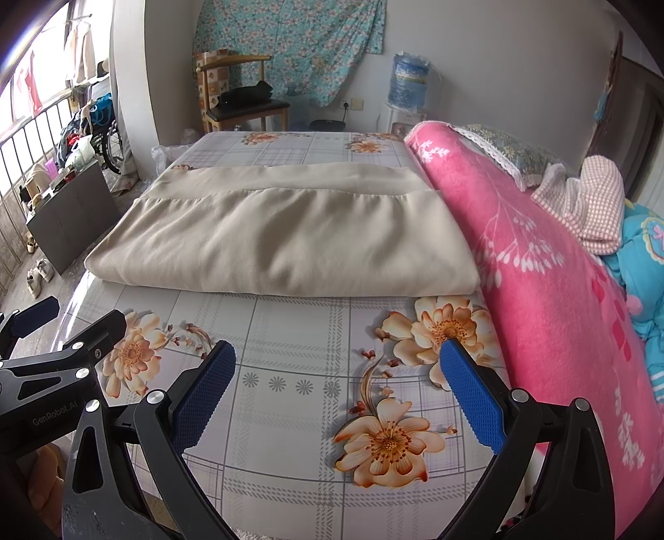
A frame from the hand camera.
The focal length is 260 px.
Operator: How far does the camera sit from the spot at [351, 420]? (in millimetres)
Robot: 193 mm.
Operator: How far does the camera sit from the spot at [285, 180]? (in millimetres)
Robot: 344 mm.
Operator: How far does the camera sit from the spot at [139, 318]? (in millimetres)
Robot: 232 mm.
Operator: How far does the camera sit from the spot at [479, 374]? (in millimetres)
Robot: 75 mm.
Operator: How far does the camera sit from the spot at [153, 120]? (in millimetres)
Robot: 1045 mm.
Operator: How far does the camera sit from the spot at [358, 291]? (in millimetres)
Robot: 259 mm.
